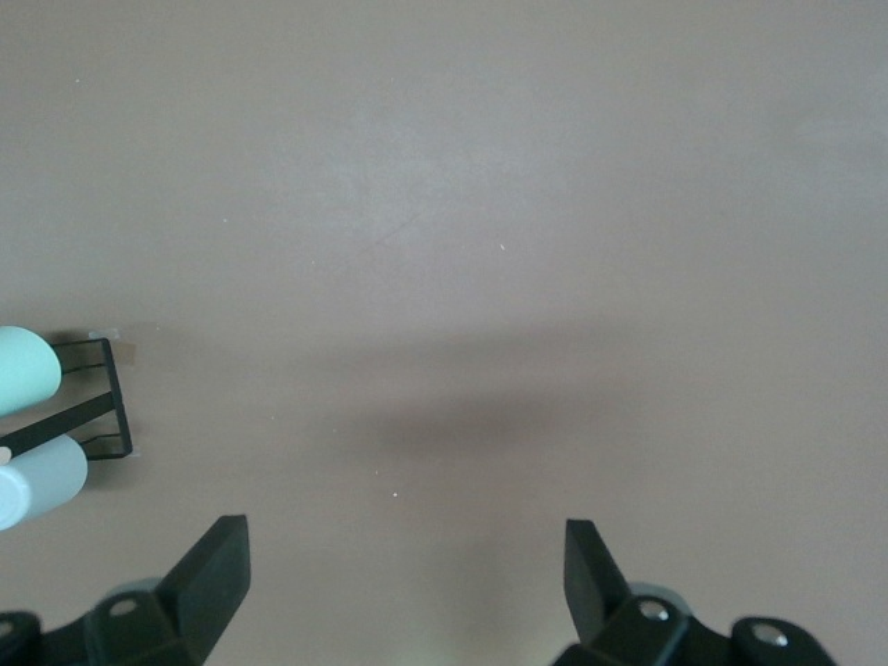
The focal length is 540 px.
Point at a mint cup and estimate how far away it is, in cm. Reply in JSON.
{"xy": [21, 366], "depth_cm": 46.2}
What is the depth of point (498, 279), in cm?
56.5
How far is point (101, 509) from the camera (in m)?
0.597
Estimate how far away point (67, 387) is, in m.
0.571
